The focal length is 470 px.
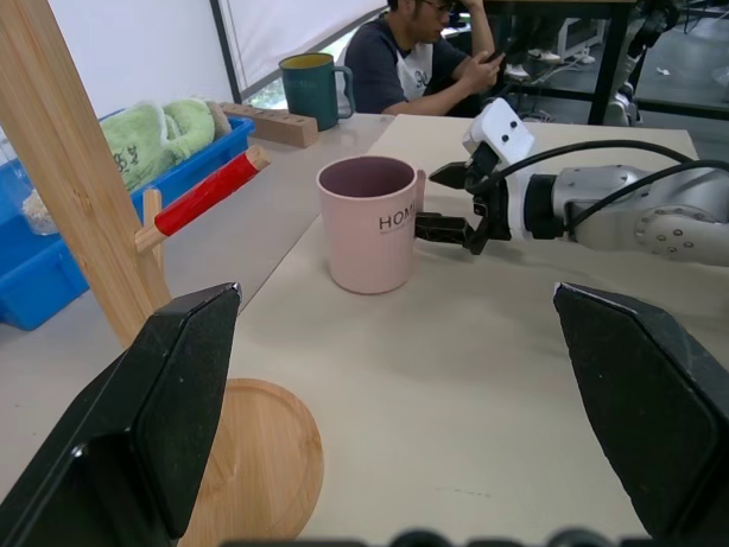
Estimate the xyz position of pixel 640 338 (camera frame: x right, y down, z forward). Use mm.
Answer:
(43, 10, 73)

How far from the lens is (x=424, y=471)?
0.921 ft

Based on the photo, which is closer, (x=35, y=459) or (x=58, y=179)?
(x=35, y=459)

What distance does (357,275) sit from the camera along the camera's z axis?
0.395m

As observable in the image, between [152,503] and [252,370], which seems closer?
[152,503]

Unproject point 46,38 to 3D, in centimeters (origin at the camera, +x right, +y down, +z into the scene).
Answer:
(-9.5, -7.0, 13.7)

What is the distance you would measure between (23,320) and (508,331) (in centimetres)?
40.8

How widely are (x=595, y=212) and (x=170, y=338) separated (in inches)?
13.53

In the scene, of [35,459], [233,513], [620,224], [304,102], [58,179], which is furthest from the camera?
[304,102]

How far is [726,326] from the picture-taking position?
347 millimetres

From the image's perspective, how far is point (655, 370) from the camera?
0.070 m

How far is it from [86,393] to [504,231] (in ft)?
1.217

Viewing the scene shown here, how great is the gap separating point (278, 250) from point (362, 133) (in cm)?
31.7

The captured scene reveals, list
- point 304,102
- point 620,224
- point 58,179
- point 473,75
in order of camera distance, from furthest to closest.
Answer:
point 473,75, point 304,102, point 620,224, point 58,179

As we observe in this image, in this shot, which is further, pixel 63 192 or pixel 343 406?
pixel 343 406

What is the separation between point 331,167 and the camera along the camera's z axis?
0.396m

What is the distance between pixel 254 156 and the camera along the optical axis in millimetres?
168

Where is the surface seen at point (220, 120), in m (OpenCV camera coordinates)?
(-0.187, -0.199, 0.603)

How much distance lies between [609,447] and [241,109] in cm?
75.7

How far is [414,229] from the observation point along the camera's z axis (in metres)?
0.404

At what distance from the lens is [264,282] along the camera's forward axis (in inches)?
17.29

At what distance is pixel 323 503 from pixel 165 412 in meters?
0.233

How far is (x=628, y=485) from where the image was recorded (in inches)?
2.96
